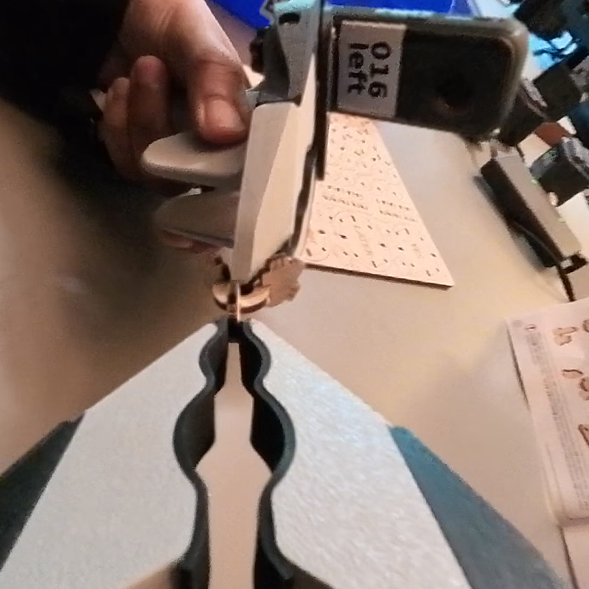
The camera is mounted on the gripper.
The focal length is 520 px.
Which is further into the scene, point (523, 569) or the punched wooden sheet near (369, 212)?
The punched wooden sheet near (369, 212).

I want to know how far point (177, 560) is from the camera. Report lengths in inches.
2.5 in.

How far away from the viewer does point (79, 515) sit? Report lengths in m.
0.069 m.

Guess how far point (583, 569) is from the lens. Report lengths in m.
0.316 m.

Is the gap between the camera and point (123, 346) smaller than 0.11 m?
Nope.

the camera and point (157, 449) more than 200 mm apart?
Nope.

